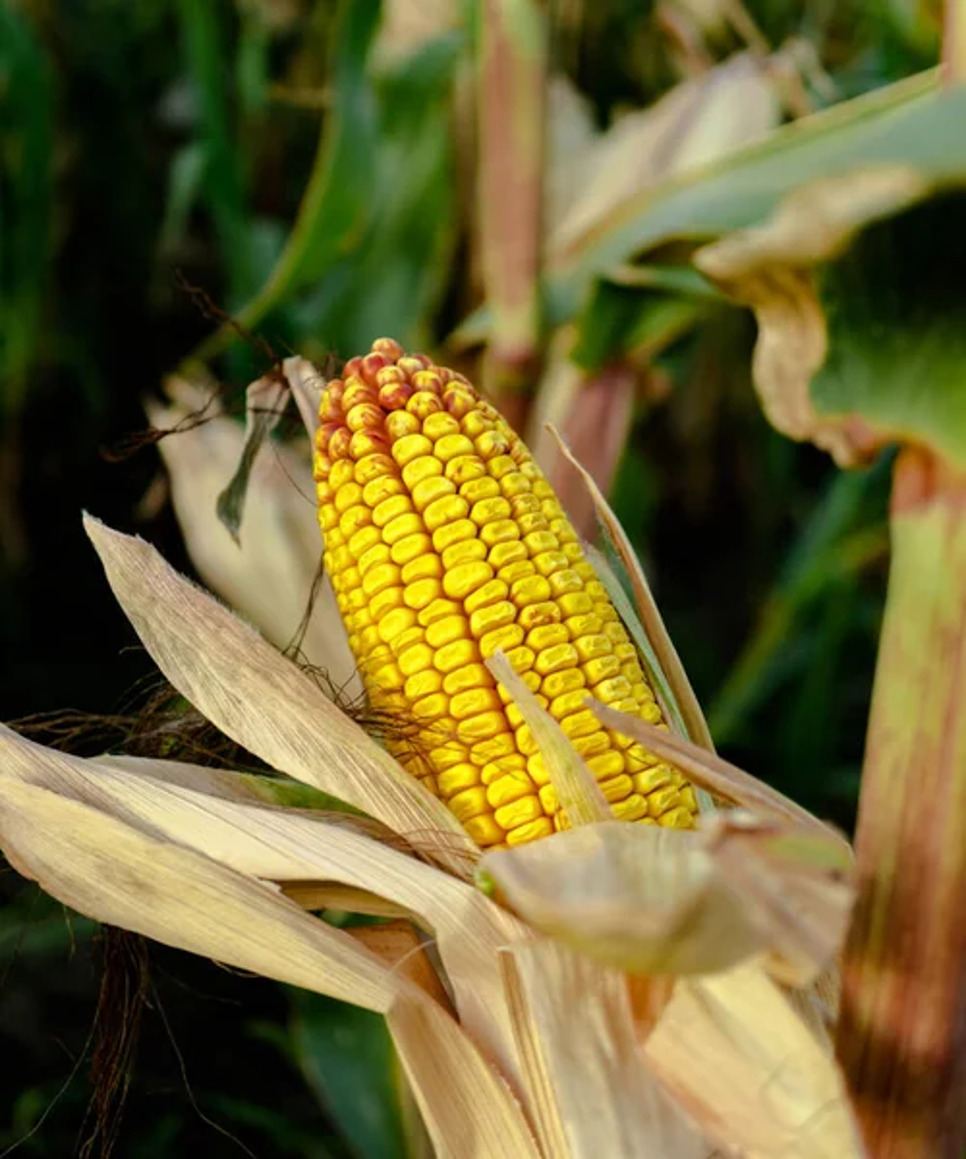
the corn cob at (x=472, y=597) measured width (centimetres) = 5.4
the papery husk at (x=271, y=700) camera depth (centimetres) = 42.0
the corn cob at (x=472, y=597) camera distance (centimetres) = 41.4
